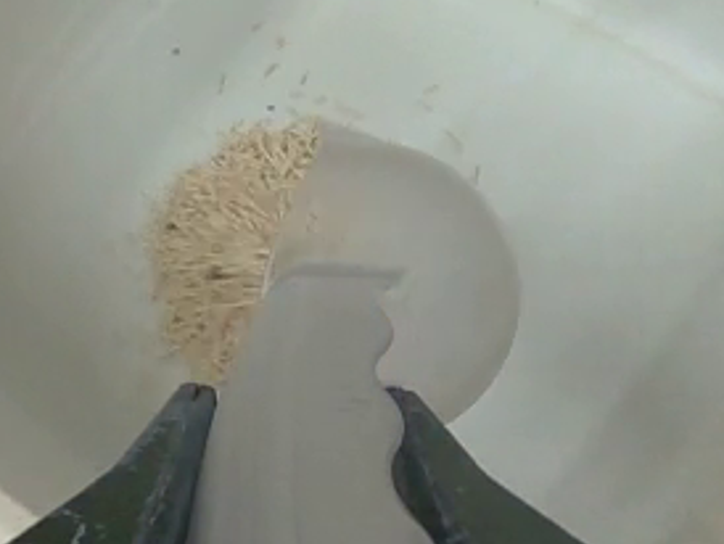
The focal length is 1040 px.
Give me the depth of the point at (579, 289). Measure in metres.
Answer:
Approx. 0.340 metres.
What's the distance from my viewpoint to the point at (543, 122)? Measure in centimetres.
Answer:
Approx. 35.9 centimetres.
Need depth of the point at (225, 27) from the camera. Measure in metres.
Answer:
Approx. 0.386 metres.
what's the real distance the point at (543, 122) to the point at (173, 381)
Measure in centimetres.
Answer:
Approx. 15.4 centimetres.
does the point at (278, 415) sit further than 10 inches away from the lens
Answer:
No.
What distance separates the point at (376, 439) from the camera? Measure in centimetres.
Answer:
Approx. 12.4 centimetres.
